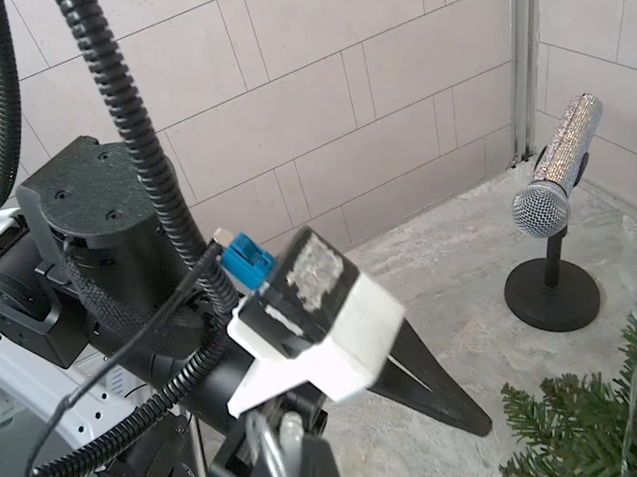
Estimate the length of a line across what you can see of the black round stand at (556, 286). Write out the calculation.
Real size ≈ 11.9 cm
Opposite edges: (512, 312), (585, 271)
Size in the image = √((585 − 512)² + (312 − 271)²) = 84 px
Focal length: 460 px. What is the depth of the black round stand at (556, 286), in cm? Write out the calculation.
Distance = focal length × real size ÷ size in the image = 460 × 11.9 ÷ 84 = 65.2 cm
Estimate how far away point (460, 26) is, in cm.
76.9
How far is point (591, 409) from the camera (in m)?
0.266
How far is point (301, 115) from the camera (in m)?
0.762
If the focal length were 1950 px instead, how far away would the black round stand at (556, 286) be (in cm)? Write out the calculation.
Distance = focal length × real size ÷ size in the image = 1950 × 11.9 ÷ 84 = 276.2 cm
